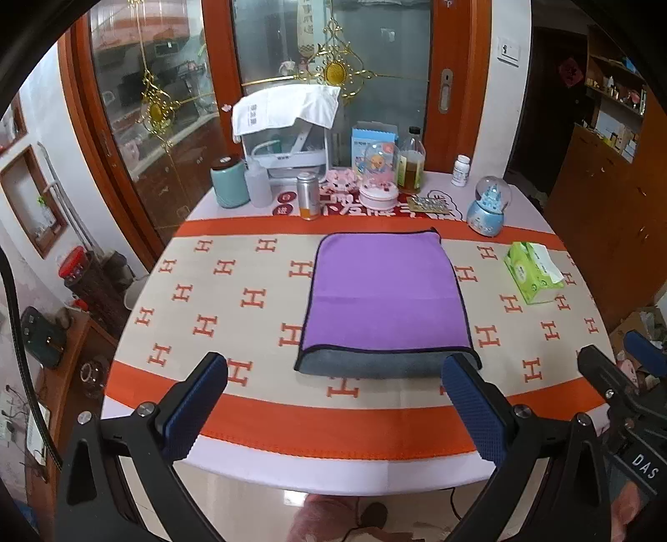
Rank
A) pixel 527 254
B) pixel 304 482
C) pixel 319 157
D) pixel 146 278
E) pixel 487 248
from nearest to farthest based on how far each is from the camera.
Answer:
pixel 304 482, pixel 527 254, pixel 487 248, pixel 319 157, pixel 146 278

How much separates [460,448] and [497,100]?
95.7 centimetres

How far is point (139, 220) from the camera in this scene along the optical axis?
41.66 inches

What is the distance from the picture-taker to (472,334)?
0.404 meters

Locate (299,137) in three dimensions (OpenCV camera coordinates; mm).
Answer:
(-88, -399, 623)

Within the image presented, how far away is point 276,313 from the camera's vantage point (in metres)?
0.452

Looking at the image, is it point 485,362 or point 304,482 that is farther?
point 485,362

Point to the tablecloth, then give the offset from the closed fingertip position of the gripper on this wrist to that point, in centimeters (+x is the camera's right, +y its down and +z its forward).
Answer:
[234, 292], offset (-19.4, -1.6, 35.5)

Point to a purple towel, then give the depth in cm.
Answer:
(385, 292), 46.7 cm

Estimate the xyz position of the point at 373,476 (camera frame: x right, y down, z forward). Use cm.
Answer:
(5.6, 26.4, 27.4)

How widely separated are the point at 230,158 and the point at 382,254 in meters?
0.485

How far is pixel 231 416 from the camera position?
331 mm

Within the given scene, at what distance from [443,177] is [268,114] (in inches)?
23.50

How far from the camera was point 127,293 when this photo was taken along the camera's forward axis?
1.219 m

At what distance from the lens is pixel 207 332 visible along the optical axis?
42.7 centimetres

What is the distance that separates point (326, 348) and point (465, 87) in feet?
2.823

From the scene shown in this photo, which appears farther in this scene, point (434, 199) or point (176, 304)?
point (434, 199)

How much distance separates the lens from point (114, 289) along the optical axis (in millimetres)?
1146

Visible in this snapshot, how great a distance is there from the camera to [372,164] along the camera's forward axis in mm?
663
